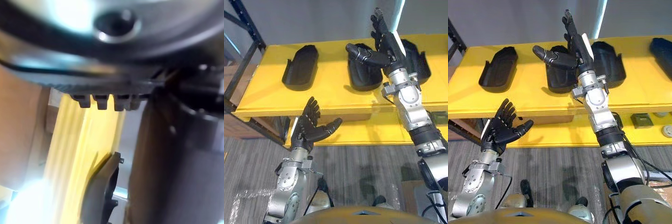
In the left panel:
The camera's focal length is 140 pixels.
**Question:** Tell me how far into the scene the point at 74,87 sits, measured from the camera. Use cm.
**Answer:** Close to 7 centimetres.

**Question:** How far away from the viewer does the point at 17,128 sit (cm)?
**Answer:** Depth: 47 centimetres.

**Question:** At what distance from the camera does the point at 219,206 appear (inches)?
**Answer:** 2 inches or so.

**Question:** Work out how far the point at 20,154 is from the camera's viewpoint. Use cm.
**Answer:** Somewhere near 47 centimetres.

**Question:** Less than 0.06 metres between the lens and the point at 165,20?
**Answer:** Yes

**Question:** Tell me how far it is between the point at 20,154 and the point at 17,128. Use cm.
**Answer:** 9 centimetres

